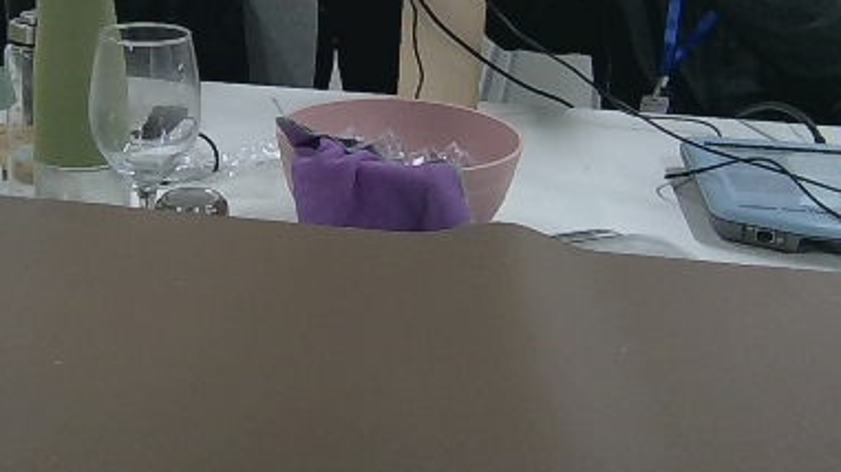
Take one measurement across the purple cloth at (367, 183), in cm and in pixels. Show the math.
Real size: about 12.2 cm
Opposite edges: (293, 174), (464, 195)
Size in the image = sqrt((464 - 293)^2 + (195 - 174)^2) = 172 px
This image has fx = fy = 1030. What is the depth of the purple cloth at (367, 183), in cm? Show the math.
Depth = focal length * real size / size in the image = 1030 * 12.2 / 172 = 73.1 cm
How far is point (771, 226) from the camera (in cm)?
85.0
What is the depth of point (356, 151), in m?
0.76
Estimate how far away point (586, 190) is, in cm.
99.3
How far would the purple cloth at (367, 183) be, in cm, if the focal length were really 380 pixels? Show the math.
Depth = focal length * real size / size in the image = 380 * 12.2 / 172 = 27.0 cm
